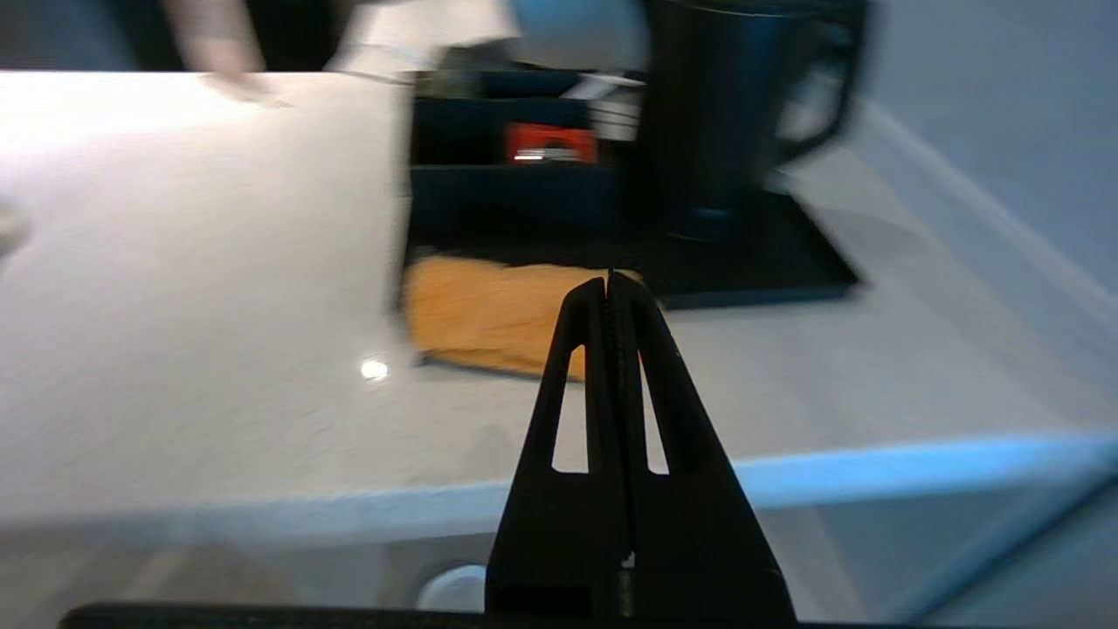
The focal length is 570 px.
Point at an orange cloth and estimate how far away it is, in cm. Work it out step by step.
Pixel: (483, 304)
Edges: (496, 369), (507, 266)
Span in pixels = √((507 − 496)² + (369 − 266)²) = 104 px
Actual span ≈ 6.5 cm
Depth = focal length × actual span ÷ span in pixels = 570 × 6.5 ÷ 104 = 35.6 cm
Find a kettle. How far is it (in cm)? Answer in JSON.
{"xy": [735, 53], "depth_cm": 35.1}
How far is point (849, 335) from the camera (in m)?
0.394
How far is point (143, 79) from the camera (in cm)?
65.4
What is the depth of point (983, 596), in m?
0.485
